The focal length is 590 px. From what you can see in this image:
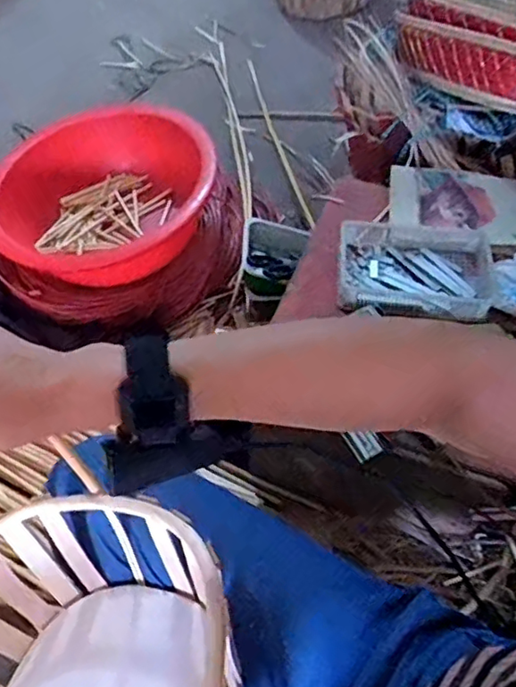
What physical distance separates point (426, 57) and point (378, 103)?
12.1 cm

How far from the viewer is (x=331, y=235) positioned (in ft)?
3.172

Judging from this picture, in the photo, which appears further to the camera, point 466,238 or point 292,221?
point 292,221

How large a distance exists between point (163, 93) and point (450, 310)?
49.95 inches

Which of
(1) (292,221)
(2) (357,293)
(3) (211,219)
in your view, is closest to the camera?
(2) (357,293)

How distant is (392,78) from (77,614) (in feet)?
3.508

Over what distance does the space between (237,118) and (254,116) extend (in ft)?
0.198

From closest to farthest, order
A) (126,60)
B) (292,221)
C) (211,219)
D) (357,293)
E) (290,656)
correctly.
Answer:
(290,656) < (357,293) < (211,219) < (292,221) < (126,60)

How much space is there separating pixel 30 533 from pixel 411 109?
101.4 cm

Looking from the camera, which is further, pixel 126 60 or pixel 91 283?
pixel 126 60

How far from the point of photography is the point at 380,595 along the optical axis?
0.528 m

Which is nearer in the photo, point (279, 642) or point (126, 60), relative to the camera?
point (279, 642)

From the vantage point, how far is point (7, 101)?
5.855ft

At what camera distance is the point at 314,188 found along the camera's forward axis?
155.9cm

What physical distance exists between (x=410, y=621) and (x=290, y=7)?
6.974ft

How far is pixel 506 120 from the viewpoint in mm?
1170

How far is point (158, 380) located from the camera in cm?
31.8

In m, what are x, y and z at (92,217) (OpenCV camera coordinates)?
(-0.338, -0.257, 1.218)

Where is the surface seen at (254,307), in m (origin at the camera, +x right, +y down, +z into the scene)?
(-0.006, -0.073, 1.198)

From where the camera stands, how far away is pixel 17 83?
1.786 metres

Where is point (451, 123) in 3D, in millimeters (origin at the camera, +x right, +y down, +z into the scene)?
(385, -437, 1181)

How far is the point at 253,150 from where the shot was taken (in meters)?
1.558

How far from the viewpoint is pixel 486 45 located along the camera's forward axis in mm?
1097
